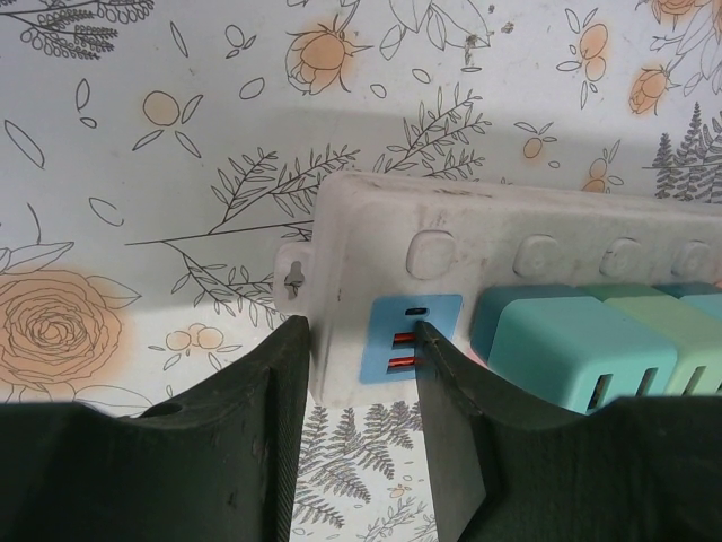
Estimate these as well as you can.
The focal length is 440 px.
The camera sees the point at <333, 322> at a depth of 136 mm.
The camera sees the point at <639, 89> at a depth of 179 mm.
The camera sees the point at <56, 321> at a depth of 136 mm.
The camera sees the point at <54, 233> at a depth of 125 mm.
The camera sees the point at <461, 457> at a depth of 71 mm.
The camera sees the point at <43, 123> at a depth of 114 mm.
